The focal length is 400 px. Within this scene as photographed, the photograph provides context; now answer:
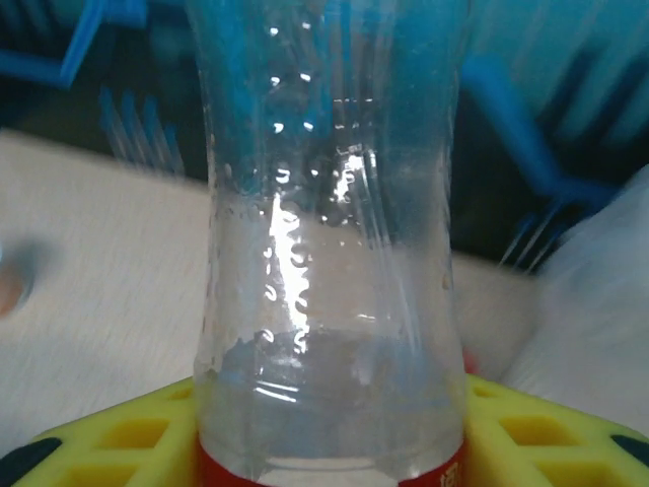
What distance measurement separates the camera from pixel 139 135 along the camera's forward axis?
594 mm

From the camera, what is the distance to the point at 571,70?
1.131 ft

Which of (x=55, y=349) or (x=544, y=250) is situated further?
(x=544, y=250)

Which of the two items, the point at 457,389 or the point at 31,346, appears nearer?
the point at 457,389

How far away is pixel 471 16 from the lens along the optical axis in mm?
339

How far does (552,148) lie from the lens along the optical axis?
403 mm

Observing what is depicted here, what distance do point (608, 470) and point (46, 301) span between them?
1.951ft

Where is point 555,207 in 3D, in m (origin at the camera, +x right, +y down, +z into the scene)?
(0.264, -0.046, 0.453)

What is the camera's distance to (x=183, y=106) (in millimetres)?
522

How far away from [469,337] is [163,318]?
0.375m

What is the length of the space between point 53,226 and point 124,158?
152mm

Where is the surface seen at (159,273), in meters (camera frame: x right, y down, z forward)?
(-0.222, 0.034, 0.528)

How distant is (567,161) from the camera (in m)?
0.408

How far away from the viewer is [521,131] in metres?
0.401

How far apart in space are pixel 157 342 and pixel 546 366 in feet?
1.348

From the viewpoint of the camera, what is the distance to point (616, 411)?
0.179m

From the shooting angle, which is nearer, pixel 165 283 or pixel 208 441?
pixel 208 441

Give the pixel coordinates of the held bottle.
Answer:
(330,254)
